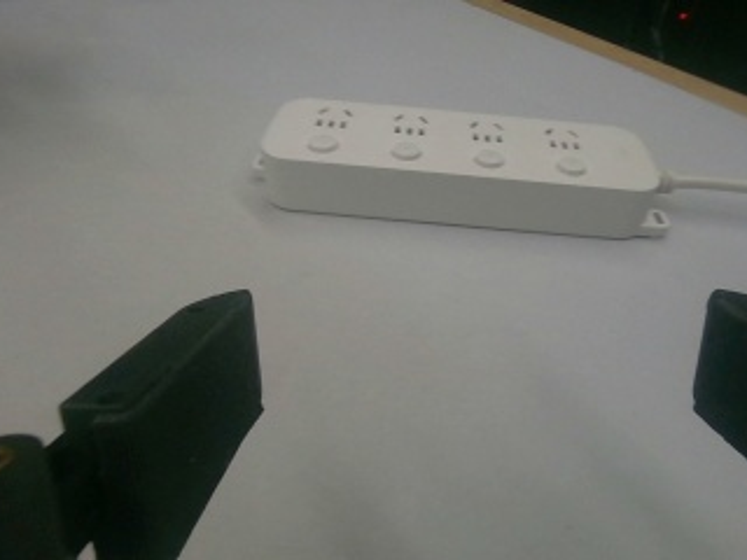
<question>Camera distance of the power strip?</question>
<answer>24.8cm</answer>
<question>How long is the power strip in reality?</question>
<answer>19.3cm</answer>
